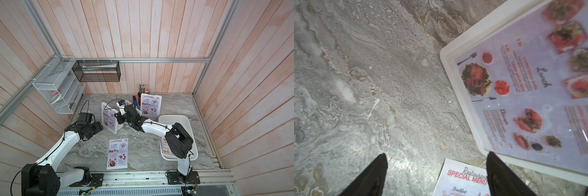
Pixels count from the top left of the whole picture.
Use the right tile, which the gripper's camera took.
Question: How much reach is still needed along the approach axis to get level with the SPECIAL MENU sheet at <532, 88>?
Answer: 1.9 inches

Question: L/R offset to the SPECIAL MENU sheet at <532, 88> from the tips?
Answer: Right: 3.7 inches

